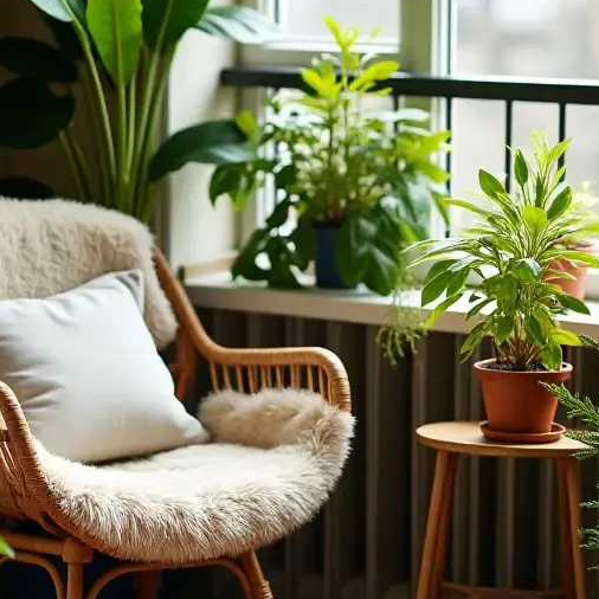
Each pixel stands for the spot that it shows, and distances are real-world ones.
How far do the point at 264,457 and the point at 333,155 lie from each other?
0.71m

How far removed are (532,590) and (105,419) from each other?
0.97 meters

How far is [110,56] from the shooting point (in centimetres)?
360

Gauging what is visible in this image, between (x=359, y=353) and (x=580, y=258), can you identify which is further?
(x=359, y=353)

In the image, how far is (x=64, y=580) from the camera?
11.4 ft

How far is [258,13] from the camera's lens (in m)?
3.91

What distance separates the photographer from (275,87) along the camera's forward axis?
402 cm

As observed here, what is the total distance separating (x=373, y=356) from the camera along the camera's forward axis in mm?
3794

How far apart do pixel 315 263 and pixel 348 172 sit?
26cm

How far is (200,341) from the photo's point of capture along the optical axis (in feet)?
12.2

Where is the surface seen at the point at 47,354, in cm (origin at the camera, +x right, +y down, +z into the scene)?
(-49, 11, 339)

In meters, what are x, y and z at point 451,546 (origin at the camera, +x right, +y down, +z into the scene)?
(0.33, 0.53, 3.79)

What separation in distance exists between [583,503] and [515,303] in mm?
384

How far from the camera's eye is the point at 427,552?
3353 millimetres

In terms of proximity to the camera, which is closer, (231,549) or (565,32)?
(231,549)

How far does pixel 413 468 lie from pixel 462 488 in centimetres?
11

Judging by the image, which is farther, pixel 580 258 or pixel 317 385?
pixel 317 385

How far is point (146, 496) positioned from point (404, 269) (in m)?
0.86

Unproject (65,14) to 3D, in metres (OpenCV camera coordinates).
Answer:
(-0.48, -0.59, 3.57)

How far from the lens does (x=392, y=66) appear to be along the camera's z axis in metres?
3.70

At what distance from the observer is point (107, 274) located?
145 inches
